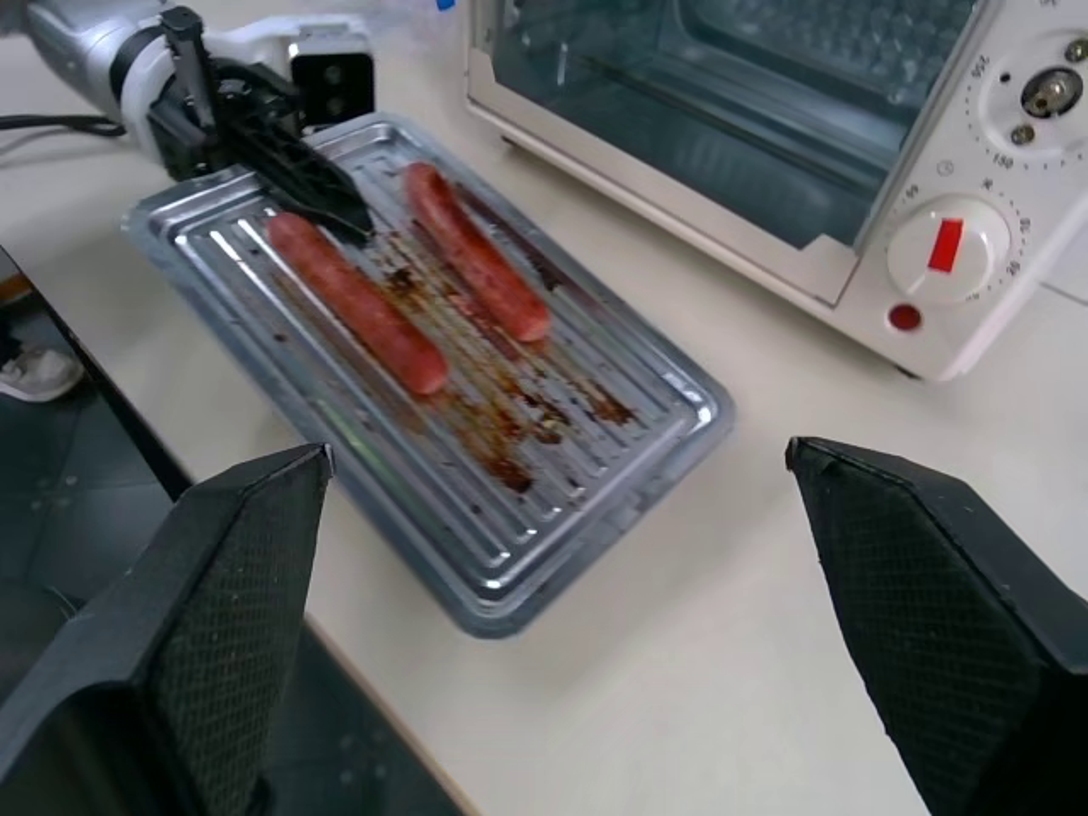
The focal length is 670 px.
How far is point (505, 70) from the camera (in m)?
0.392
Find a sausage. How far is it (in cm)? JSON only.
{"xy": [357, 301], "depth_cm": 27.2}
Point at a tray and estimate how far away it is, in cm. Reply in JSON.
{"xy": [504, 480], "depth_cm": 24.9}
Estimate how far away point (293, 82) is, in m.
0.329
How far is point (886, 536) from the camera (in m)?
0.077
